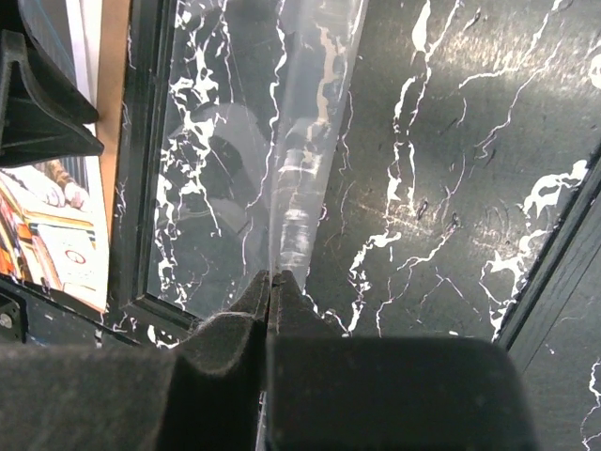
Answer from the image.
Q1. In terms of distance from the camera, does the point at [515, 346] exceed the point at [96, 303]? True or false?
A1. False

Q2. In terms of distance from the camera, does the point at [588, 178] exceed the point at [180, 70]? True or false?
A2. False

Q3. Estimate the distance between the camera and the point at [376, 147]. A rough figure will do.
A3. Approximately 28cm

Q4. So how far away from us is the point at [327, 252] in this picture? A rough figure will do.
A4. Approximately 32cm

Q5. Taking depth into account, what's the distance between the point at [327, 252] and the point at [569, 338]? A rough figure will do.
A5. Approximately 17cm

